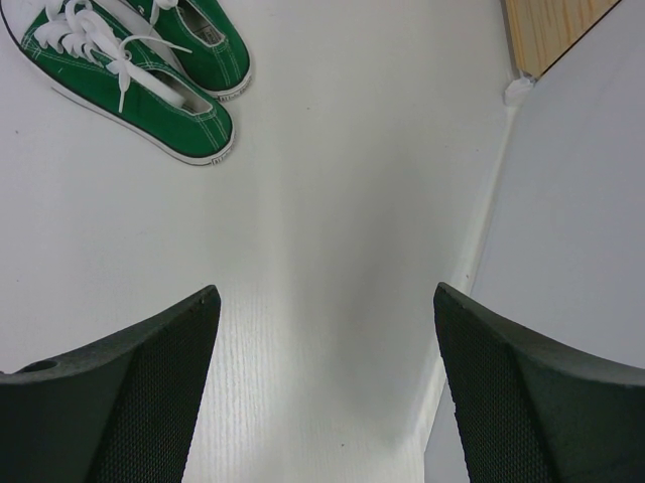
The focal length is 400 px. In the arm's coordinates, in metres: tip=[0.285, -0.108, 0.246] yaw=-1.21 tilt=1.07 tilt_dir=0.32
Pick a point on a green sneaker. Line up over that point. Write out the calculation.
Green sneaker: at (75, 42)
Spot straight below the gripper: (306, 308)
Gap right in the picture ≈ -0.203 m
Gap up in the picture ≈ 0.224 m
Picture right, in the arm's axes = (cos(yaw), sin(yaw)) = (cos(-1.21), sin(-1.21)) = (0.353, -0.936)
Picture up, in the arm's axes = (-sin(yaw), cos(yaw)) = (0.936, 0.353)
Move = gap right × picture right + gap up × picture up = -0.203 × (0.353, -0.936) + 0.224 × (0.936, 0.353) = (0.138, 0.269) m
Goal = tip + move = (0.285, -0.108) + (0.138, 0.269) = (0.423, 0.161) m
Length of the move = √(0.138² + 0.269²) = 0.302 m
Lined up already (within 0.02 m)? 0.302 ≥ 0.02, so no
